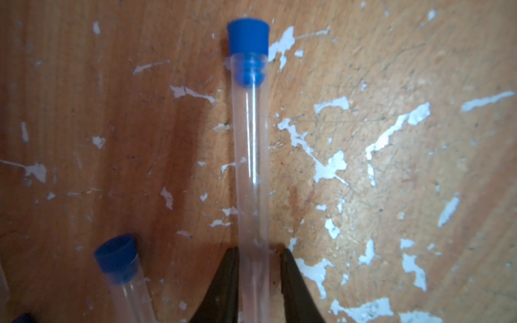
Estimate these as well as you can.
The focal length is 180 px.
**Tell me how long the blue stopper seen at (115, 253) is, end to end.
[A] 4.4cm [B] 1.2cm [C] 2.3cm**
C

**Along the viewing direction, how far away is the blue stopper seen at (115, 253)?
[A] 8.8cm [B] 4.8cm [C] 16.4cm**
A

